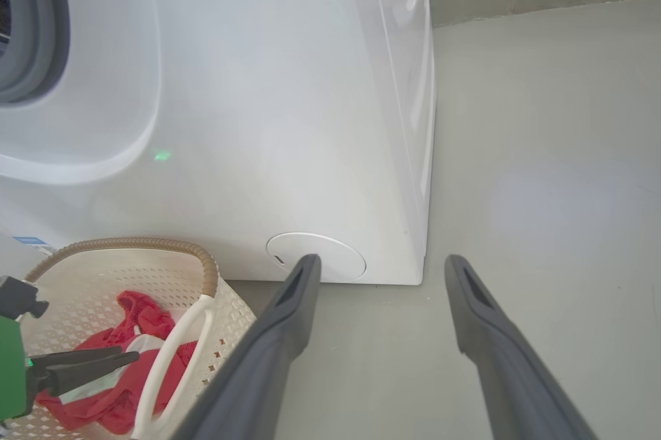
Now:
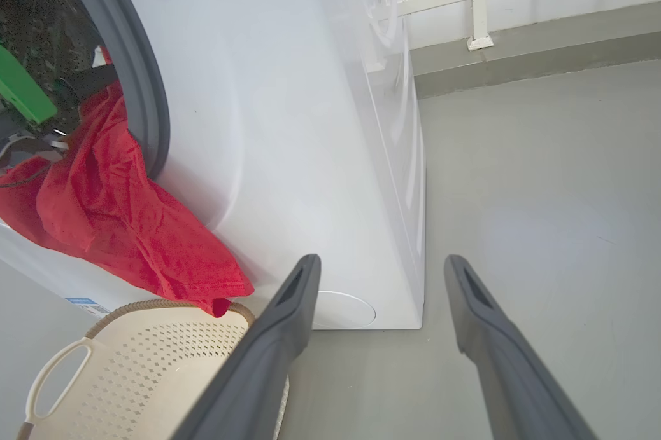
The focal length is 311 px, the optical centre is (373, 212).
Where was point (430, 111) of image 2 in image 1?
[444, 41]
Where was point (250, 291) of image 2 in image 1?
[207, 228]
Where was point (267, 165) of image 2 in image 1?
[196, 21]
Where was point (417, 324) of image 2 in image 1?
[416, 280]
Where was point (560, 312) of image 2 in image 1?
[591, 273]
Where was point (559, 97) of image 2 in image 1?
[596, 29]
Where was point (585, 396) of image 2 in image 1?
[620, 374]
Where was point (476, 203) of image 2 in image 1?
[493, 144]
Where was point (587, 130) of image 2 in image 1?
[629, 66]
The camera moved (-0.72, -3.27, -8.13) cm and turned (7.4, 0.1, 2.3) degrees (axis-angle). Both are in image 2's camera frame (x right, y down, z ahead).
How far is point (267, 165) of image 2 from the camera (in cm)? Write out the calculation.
In image 1: (196, 21)
Lens distortion: too large to triangulate
Depth ≈ 23.5 cm
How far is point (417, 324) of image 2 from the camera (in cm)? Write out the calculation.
In image 1: (416, 280)
Lens distortion: small
Corrected for the turn = (416, 280) rotated by (-7.4, -0.1, -2.3) degrees = (421, 322)
Parallax in x = 421 - 417 = 4 px, too small to triangulate
Depth ≈ 39.8 cm
